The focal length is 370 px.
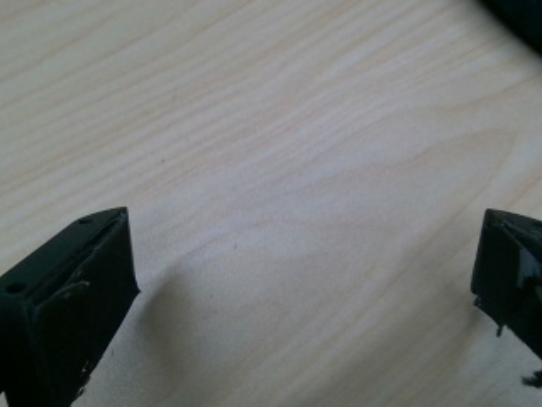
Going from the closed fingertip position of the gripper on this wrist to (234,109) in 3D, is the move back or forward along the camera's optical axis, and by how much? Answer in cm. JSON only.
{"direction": "forward", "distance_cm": 2.2}

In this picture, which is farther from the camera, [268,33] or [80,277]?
[268,33]

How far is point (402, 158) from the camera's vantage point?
0.124 metres

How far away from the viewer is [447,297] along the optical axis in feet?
0.343

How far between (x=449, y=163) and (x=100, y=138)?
123 millimetres

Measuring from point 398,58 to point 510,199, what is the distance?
6.6 cm

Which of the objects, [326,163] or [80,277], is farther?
[326,163]

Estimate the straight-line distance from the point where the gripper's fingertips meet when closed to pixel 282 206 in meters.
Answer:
0.010

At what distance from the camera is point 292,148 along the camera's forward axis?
127 millimetres

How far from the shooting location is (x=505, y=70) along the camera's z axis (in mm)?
137

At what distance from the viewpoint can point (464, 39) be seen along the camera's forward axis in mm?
144

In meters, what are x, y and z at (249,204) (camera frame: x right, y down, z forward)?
(-0.007, 0.000, 0.119)

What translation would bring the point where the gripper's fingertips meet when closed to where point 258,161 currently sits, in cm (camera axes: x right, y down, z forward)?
(-1.3, -2.2, 1.2)

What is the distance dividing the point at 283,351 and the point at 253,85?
95 mm

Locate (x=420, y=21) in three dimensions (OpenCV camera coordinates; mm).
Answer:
(61, -74, 149)

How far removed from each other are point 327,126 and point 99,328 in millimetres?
95

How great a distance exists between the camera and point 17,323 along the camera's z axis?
0.187ft

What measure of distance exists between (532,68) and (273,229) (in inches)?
4.54

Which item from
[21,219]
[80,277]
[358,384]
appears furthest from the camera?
[21,219]

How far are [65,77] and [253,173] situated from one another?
0.090m

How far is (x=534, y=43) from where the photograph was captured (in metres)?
0.141

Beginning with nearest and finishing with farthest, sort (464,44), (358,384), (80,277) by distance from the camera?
1. (80,277)
2. (358,384)
3. (464,44)

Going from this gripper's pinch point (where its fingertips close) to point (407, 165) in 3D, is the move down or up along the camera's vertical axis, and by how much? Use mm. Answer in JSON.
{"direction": "up", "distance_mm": 20}

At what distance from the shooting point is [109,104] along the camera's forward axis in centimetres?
14.0

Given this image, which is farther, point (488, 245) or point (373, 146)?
point (373, 146)

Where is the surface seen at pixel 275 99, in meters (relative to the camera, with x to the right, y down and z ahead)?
(0.002, -0.039, 0.137)

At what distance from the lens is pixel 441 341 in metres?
0.100
